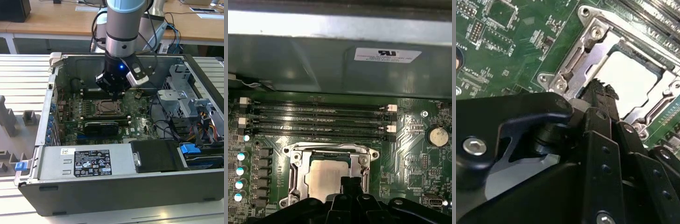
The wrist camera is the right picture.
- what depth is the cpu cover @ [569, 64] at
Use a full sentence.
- Along the camera's viewing axis, the cpu cover @ [569, 64] is 178 mm out.
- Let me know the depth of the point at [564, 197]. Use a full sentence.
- The point at [564, 197] lies at roughly 73 mm from the camera.
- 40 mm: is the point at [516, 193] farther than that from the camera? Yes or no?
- yes
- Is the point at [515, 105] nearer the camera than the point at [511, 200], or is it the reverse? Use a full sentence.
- Between the point at [515, 105] and the point at [511, 200], the one closer to the camera is the point at [511, 200].
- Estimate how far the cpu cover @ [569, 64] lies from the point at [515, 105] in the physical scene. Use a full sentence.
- In the real scene, the point at [515, 105] and the cpu cover @ [569, 64] are separated by 89 mm, point to point.
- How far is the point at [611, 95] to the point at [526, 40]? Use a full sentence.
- A straight line from the point at [611, 95] to the point at [526, 40] would be 71 mm long.
